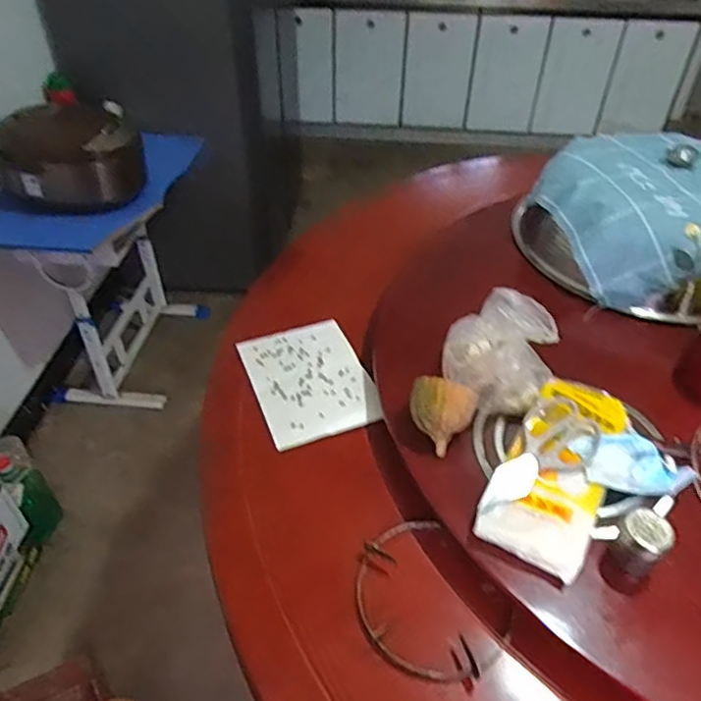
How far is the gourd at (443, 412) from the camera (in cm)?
81.6
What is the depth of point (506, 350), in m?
0.778
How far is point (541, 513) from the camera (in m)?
0.712
